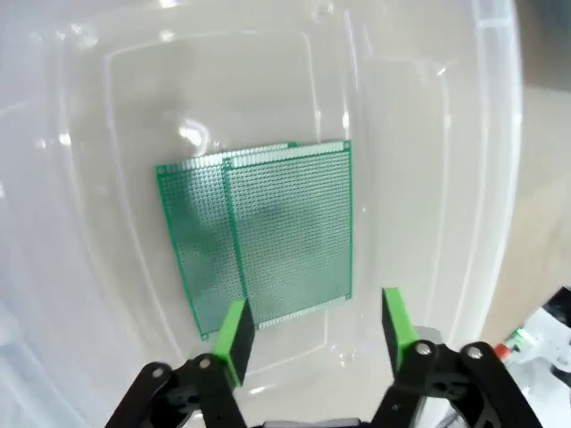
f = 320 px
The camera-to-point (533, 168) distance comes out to thirty-one centimetres.
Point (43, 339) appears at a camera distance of sixteen centimetres.
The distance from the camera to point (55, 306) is sixteen centimetres.
